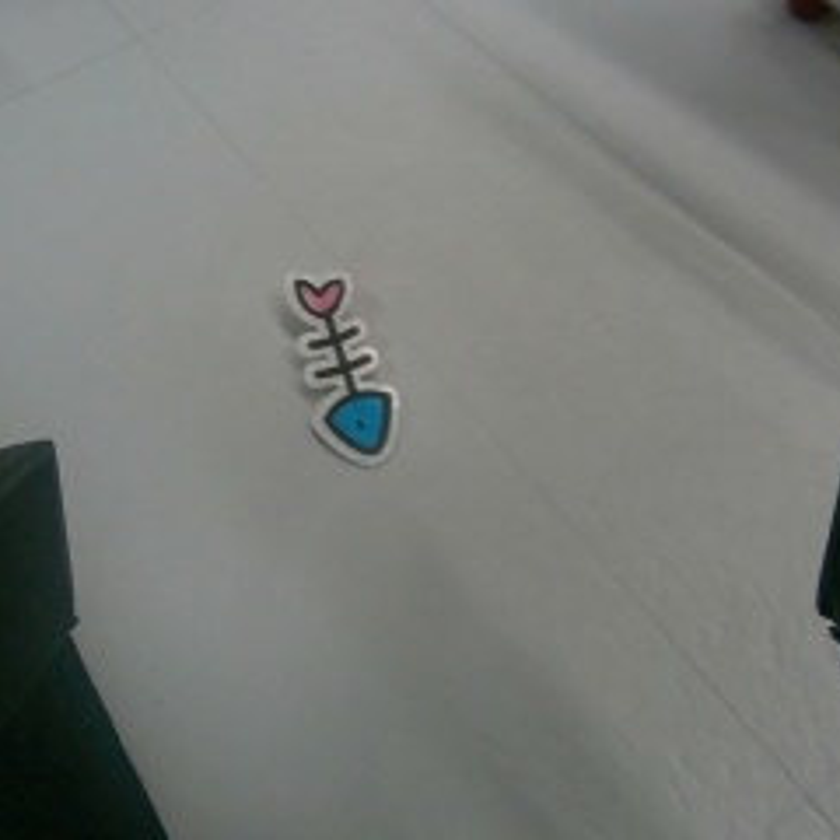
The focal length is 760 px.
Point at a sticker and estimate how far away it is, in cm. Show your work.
Pixel: (355, 418)
Edges: (307, 375), (375, 363)
Apparent span = √((375 - 307)² + (375 - 363)²) = 69 px
True span ≈ 1.8 cm
Distance from the camera = focal length · true span / apparent span = 760 · 1.8 / 69 = 19.8 cm
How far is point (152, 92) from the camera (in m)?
0.262
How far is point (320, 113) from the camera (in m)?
0.250
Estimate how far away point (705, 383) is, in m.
0.192
